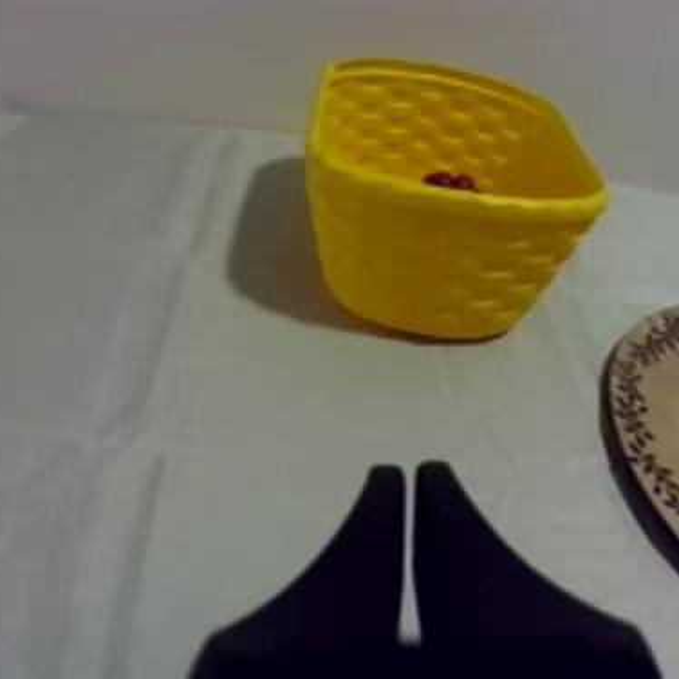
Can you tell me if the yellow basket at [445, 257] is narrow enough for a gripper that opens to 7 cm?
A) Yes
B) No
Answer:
B) No
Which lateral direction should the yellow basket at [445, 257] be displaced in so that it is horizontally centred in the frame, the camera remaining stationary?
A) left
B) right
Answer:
A) left
